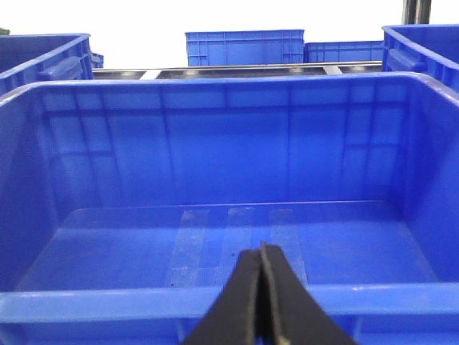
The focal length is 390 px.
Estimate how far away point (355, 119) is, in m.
0.424
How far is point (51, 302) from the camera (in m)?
0.146
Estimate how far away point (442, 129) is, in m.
0.350
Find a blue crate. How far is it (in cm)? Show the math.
Position in the image: (257, 46)
Edges: (187, 49), (303, 46)
Size in the image = sqrt((303 - 187)**2 + (49 - 46)**2) = 116 px
Actual size ~ 36.6 cm
Distance from the camera = focal length * actual size / size in the image = 390 * 36.6 / 116 = 123.1 cm
